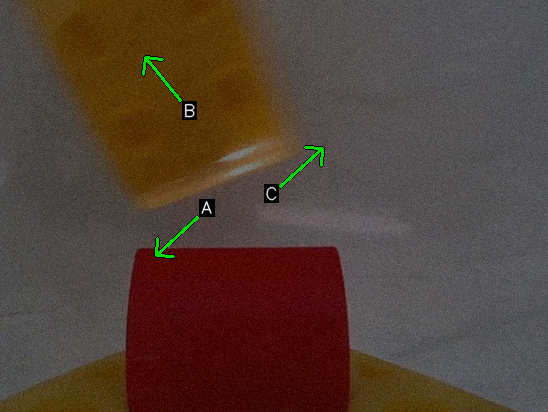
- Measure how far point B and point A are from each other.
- Roughly 3.0 cm in a straight line.
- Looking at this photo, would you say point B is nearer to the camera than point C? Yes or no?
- yes
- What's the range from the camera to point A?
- Roughly 7.4 cm.
